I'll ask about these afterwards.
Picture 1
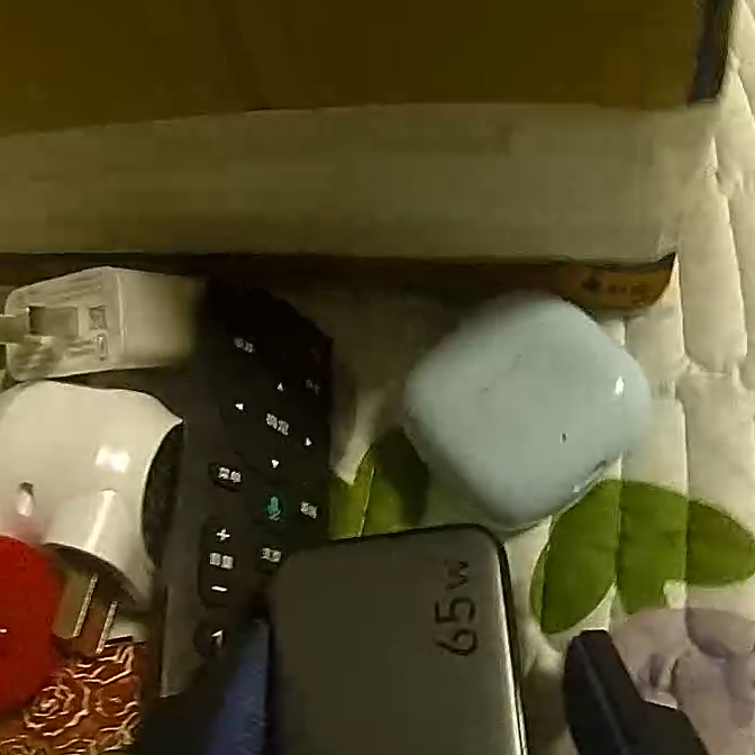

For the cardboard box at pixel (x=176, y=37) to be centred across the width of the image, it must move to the right.
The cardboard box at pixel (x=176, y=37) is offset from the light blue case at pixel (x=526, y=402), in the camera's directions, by 6.2cm to the left, 6.0cm up and 4.2cm back.
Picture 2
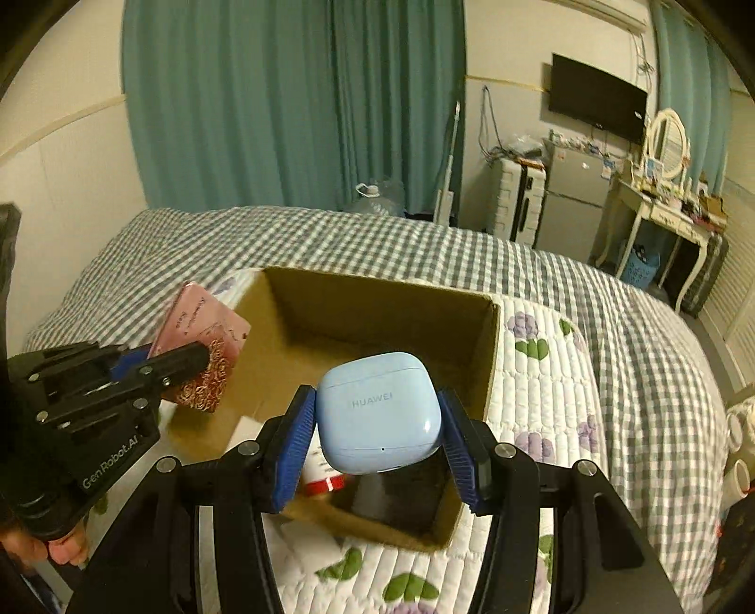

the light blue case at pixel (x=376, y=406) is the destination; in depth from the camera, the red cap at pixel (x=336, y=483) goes closer
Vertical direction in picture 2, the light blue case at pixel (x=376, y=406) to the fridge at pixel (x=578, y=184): up.
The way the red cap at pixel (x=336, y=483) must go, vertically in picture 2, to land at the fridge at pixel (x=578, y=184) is up.
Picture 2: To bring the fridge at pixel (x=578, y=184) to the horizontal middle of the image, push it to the left.
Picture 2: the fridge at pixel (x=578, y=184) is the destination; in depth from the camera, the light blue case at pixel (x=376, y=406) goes farther
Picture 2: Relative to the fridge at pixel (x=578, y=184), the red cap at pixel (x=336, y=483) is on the left in the image.
